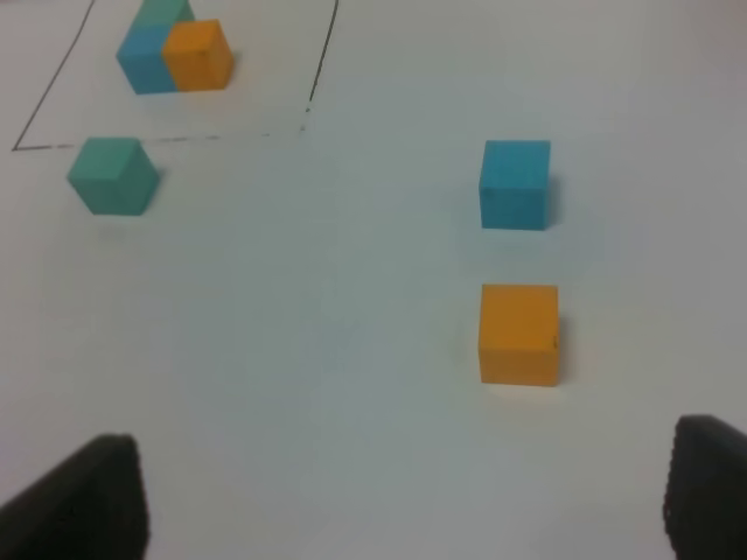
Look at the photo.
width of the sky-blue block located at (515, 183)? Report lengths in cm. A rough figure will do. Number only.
4
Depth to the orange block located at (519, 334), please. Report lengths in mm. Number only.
352
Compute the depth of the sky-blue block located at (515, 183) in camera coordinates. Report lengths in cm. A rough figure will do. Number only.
41
